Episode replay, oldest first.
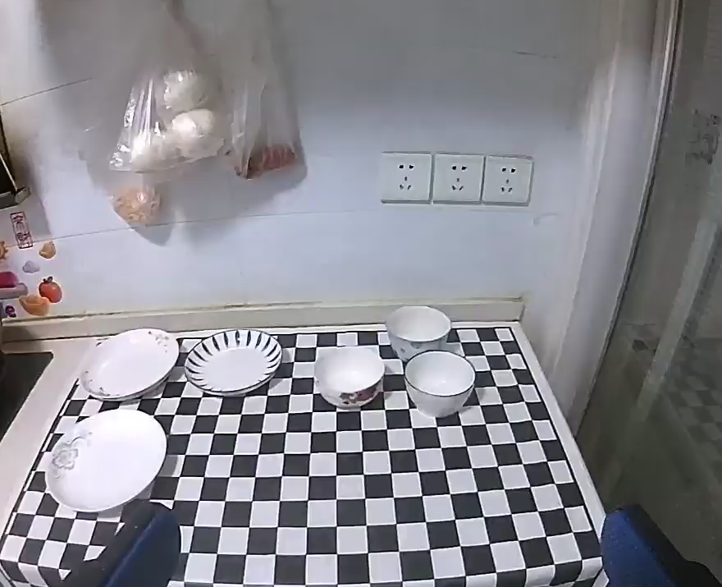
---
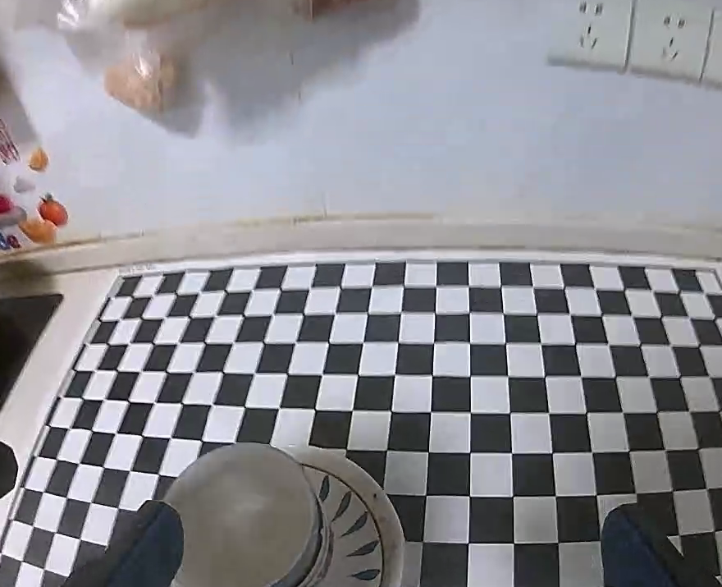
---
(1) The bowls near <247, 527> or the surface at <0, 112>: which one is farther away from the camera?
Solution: The surface at <0, 112>
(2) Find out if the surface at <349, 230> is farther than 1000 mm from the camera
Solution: No
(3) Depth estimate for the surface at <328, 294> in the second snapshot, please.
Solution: Approx. 592 mm
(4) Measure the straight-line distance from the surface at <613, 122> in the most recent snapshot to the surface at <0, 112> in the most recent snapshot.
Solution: Approx. 770 mm
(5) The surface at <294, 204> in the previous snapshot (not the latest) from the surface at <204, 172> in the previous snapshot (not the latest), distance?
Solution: Approx. 175 mm
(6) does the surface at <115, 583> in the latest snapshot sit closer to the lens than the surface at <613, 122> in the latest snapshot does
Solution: Yes
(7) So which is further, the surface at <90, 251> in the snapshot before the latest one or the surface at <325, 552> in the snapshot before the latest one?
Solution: The surface at <90, 251> in the snapshot before the latest one
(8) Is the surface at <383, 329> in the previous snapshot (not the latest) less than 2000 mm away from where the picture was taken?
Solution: Yes
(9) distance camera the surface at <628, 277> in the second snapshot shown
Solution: Approx. 547 mm
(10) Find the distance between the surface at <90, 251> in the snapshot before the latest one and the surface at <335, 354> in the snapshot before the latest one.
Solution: Approx. 544 mm
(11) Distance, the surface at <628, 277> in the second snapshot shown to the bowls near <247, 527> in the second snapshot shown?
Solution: Approx. 500 mm
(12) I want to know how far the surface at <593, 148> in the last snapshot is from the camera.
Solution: Approx. 499 mm
